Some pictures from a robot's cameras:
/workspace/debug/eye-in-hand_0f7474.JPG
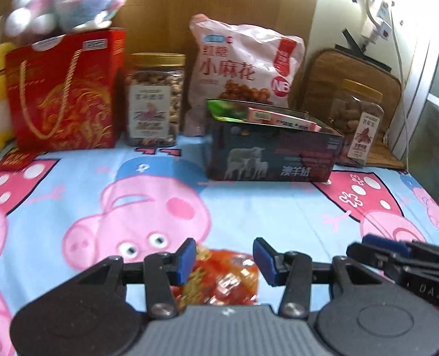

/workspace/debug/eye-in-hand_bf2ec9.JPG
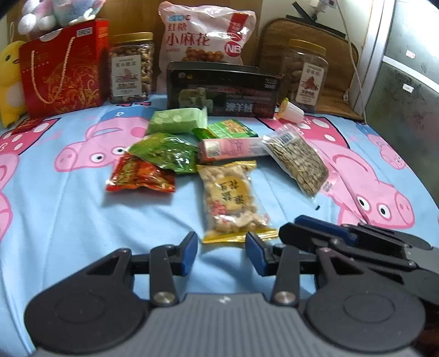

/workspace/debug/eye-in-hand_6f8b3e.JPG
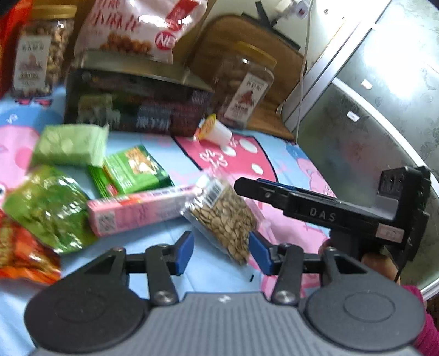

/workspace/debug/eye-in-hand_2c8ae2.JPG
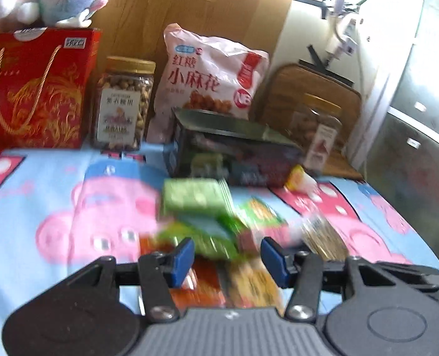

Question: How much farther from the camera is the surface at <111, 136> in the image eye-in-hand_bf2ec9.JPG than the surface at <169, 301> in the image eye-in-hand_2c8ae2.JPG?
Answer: 8.0 inches

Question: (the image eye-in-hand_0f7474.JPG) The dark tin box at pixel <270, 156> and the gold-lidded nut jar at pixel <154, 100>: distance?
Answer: 7.7 inches

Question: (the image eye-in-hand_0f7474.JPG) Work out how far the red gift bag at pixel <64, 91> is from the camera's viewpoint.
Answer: 10.3 inches

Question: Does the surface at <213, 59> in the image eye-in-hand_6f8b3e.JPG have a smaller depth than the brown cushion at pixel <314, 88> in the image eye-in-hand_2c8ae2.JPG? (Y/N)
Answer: Y

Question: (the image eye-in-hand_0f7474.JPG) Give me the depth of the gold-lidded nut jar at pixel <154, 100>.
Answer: 12.7 inches

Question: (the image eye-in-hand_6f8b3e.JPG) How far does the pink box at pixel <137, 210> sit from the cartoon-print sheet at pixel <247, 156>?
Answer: 9.8 inches

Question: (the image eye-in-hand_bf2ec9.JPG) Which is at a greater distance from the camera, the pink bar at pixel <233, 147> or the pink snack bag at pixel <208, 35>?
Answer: the pink snack bag

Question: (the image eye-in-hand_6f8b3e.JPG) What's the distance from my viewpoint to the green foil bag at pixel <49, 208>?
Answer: 4.6 inches

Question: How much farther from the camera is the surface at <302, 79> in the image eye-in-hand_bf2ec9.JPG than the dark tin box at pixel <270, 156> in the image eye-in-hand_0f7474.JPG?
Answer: 3.6 inches

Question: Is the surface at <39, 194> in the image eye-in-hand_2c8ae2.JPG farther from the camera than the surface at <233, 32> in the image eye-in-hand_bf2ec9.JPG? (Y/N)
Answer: N

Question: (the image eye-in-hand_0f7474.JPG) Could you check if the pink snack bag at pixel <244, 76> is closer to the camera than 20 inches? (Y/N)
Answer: Y

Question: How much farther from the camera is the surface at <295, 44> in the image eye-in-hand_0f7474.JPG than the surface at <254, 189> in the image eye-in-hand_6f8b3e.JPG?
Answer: 8.0 inches

